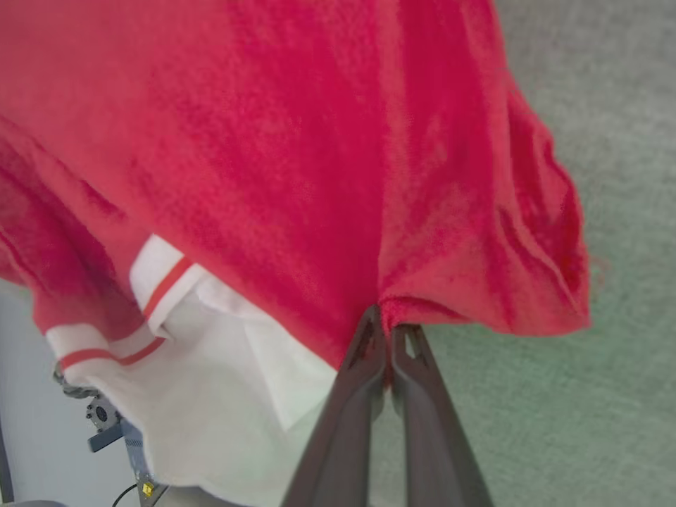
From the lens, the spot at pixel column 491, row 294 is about 86 mm away.
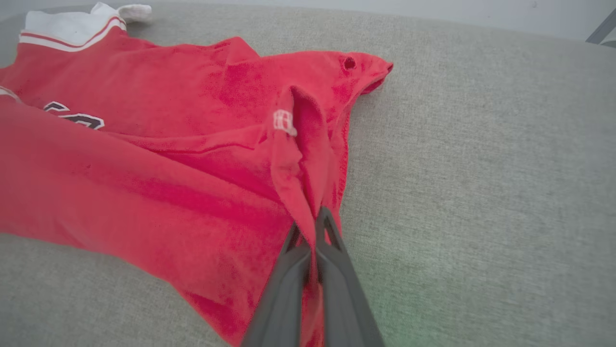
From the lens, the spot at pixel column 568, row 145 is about 167 mm away.
